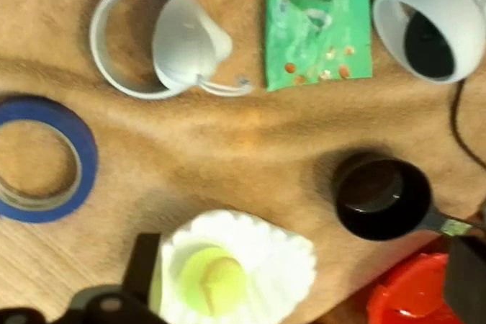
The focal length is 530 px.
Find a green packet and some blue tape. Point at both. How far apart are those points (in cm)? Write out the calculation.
Green packet: pixel (319, 32), depth ≈ 41.6 cm
Blue tape: pixel (29, 109), depth ≈ 42.2 cm
Difference in the image plane ≈ 23.8 cm
Depth difference = 42.2 - 41.6 = 0.6 cm
Straight-line distance = √(difference in the image plane² + depth difference²) = √(23.8² + 0.6²) = 23.8 cm
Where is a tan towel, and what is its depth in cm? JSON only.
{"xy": [199, 150], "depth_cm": 47.0}
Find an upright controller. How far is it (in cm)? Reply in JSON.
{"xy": [184, 42], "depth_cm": 33.1}
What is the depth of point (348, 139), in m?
0.48
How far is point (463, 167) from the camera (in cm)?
51.0
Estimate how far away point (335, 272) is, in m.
0.55
